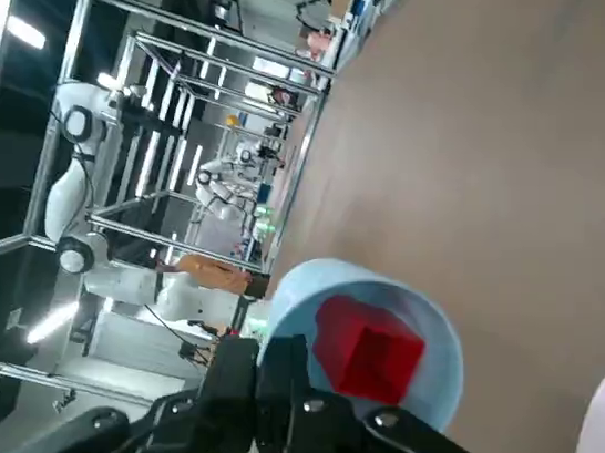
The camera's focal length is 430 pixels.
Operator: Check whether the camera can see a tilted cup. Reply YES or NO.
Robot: YES
